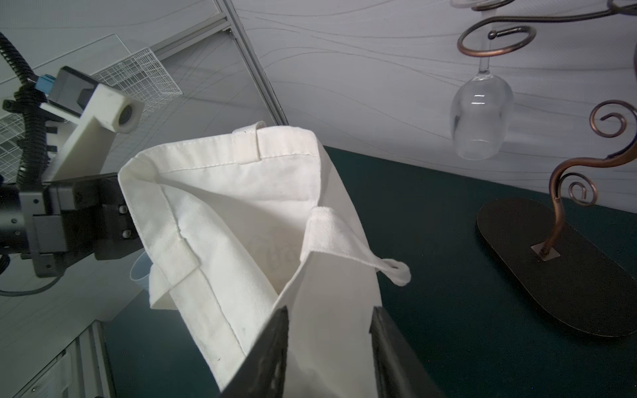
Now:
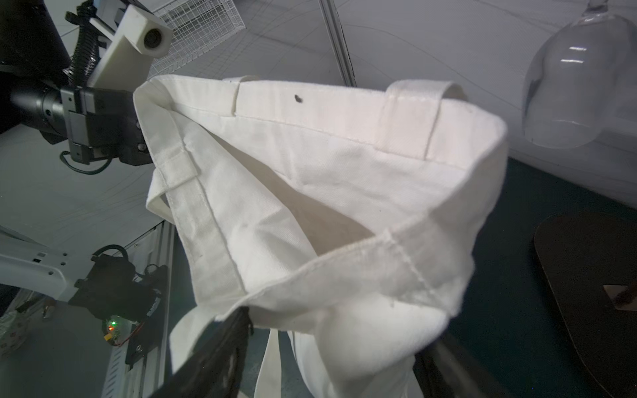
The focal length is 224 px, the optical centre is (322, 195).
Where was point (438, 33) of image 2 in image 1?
[360, 85]
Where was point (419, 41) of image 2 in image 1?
[345, 92]
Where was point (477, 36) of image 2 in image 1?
[391, 86]
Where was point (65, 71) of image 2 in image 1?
moved
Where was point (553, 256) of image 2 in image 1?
[493, 237]
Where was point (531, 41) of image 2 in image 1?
[430, 87]
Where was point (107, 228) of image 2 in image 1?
out of view
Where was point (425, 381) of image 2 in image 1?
on the gripper
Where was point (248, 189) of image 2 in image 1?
moved
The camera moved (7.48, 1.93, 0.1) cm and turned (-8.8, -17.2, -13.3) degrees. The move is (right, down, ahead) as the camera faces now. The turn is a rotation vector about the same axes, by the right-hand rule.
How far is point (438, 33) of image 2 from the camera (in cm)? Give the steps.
Same point in image 1: (360, 85)
Lens distortion: small, but non-square pixels can throw off triangulation
Estimated depth ≈ 42.8 cm
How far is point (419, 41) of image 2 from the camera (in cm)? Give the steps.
Same point in image 1: (345, 92)
Lens distortion: small, but non-square pixels can throw off triangulation
Estimated depth ≈ 47.3 cm
